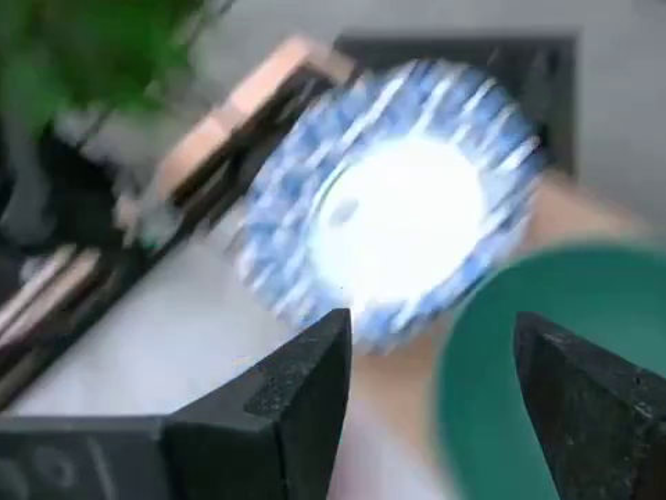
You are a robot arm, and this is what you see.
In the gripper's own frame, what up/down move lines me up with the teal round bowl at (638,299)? 5.9 cm down.
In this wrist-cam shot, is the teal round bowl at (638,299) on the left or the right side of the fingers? Right.
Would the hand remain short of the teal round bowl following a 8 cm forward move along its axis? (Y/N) Y.
